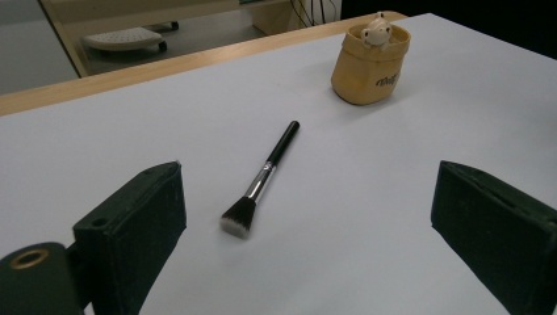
**Let me check the distance from the brush at (263, 180) to the spot at pixel (59, 179). Give it in centimeters. A rough figure will do.**
19 centimeters

**Can you tell how much farther the camera is from the spot at pixel (254, 13) than from the spot at pixel (72, 217)? Give it in centimeters. A rough figure will do.**
193 centimeters

**From the camera, how far is the brush at (263, 180)? Give it in centimeters. A rough figure will do.**
26 centimeters

**Which is at a greater distance from the camera, the spot at pixel (226, 242) or the spot at pixel (59, 179)?**
the spot at pixel (59, 179)

**Can you tell how far the spot at pixel (426, 213) is from the camera? Give it in centimeters. A rough figure will do.**
25 centimeters

**depth of the spot at pixel (181, 281)
Give it in centimeters. A rough figure will do.**
20 centimeters

**Distance, the spot at pixel (72, 217) to the spot at pixel (426, 213)? Give it in centimeters. A rough figure will do.**
30 centimeters

